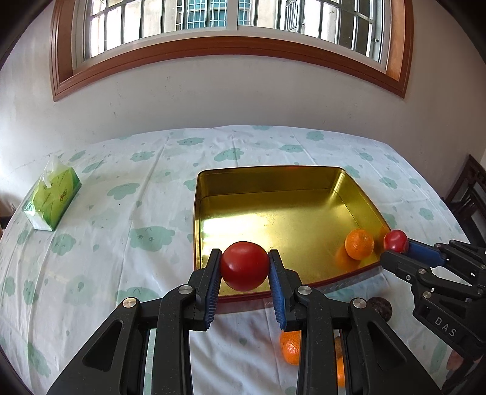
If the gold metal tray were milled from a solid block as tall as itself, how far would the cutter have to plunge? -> Approximately 4.6 cm
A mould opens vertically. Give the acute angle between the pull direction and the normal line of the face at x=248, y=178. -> Approximately 89 deg
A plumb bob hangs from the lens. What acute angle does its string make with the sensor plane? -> Approximately 42 deg
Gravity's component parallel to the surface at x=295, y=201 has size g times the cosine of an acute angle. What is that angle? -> Approximately 88 deg
